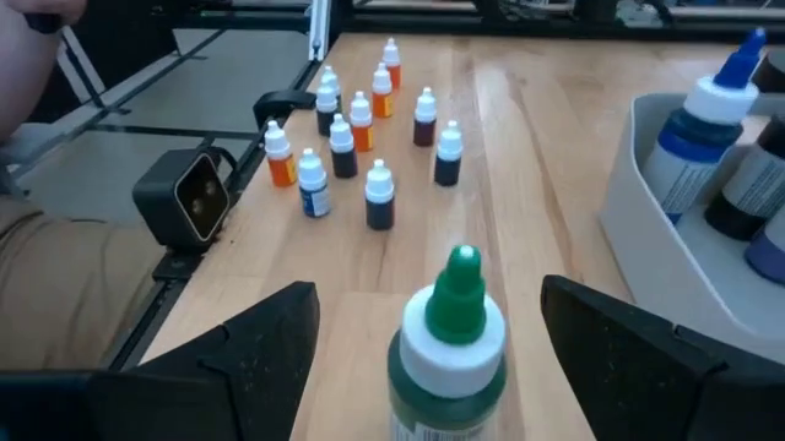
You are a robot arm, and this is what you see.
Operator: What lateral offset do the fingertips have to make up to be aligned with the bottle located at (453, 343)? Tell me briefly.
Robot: Estimate: 0.4 centimeters to the right.
